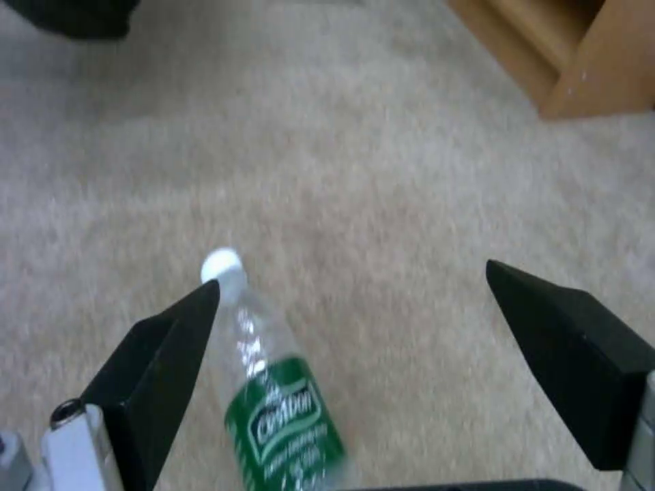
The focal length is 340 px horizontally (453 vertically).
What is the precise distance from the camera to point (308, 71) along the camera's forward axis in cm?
47.5

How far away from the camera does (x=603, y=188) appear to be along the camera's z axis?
47.3 centimetres

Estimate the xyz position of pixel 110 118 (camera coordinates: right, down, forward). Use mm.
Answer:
(-231, -99, 357)

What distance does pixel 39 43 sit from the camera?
395 millimetres

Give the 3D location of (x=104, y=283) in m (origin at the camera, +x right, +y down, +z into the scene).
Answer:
(-0.178, 0.025, 0.266)

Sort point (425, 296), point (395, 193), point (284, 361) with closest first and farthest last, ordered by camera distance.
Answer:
point (284, 361) < point (425, 296) < point (395, 193)

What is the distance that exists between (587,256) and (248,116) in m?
0.422

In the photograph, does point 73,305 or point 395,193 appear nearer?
point 73,305

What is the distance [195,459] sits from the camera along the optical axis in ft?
0.706

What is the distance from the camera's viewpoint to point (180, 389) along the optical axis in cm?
9.8

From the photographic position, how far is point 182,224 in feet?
1.012

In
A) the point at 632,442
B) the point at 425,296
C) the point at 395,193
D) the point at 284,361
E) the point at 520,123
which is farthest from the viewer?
the point at 520,123

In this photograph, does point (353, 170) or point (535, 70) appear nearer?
point (353, 170)

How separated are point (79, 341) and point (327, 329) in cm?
18.5

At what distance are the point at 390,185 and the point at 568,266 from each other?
8.38 inches

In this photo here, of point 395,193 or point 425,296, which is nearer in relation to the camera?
point 425,296

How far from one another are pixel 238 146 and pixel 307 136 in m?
0.082

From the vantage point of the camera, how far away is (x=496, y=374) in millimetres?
291

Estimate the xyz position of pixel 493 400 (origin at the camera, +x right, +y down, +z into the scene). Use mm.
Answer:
(138, 99, 277)

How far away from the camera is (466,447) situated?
25.2 centimetres

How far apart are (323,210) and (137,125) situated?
0.212 meters

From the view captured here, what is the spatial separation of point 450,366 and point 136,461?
26.1 cm

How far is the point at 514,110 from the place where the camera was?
53.7cm
